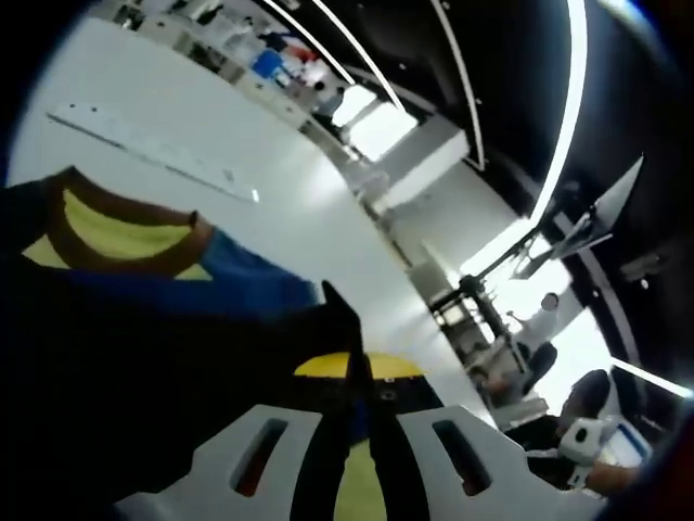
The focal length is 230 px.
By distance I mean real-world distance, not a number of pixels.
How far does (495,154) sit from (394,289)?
4.135 m

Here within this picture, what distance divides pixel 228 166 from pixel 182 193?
10.0 centimetres

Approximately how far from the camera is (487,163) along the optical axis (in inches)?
147.26

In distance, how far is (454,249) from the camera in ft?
13.362

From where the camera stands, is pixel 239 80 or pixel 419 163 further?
pixel 419 163

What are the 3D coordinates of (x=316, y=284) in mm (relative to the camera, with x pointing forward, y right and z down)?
(230, -41, 30)

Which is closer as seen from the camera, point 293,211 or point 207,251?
point 207,251

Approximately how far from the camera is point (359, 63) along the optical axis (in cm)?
412.9

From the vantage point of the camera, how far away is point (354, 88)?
5055 mm

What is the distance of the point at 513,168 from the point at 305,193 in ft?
13.444

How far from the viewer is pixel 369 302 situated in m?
0.303

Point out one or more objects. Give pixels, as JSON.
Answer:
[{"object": "brown collar", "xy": [119, 244]}, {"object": "garment", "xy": [130, 326]}, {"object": "pale strip", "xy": [141, 141]}]

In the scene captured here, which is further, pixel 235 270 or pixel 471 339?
pixel 471 339

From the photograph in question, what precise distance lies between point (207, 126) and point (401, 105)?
570.3 cm

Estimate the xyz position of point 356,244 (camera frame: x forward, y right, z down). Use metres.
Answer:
(0.417, -0.001, -0.019)

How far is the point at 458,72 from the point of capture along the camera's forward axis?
223.0 centimetres

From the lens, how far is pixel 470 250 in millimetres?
3950

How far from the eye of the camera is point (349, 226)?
466mm
